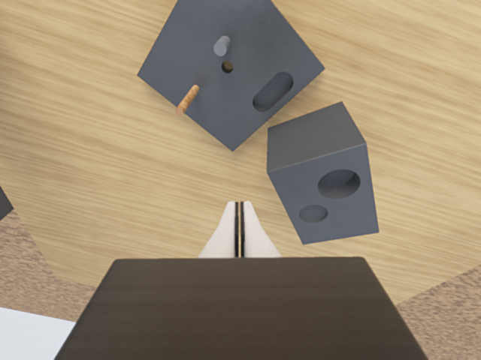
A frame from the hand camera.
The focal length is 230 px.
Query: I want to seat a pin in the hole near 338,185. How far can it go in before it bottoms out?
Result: Approximately 0.6 inches.
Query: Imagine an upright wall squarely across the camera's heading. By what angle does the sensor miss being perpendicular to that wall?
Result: Approximately 42 deg.
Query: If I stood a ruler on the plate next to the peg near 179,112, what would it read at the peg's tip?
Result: Approximately 1.9 inches.
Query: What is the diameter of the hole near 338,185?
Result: Approximately 1.2 inches.
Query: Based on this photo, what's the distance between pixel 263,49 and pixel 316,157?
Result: Approximately 3.6 inches.
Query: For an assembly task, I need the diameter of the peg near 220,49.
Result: Approximately 0.3 inches.
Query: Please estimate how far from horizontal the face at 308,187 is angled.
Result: Approximately 0 deg.
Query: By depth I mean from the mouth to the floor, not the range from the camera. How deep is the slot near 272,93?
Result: Approximately 0.4 inches.
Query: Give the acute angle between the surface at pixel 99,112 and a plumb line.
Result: Approximately 90 deg.
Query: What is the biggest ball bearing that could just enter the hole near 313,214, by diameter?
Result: Approximately 1.0 inches.
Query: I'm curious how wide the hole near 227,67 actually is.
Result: Approximately 0.4 inches.
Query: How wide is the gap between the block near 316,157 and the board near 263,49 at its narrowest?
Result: Approximately 0.4 inches.
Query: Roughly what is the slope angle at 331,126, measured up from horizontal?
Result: Approximately 90 deg.
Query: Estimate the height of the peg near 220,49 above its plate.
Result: Approximately 0.9 inches.
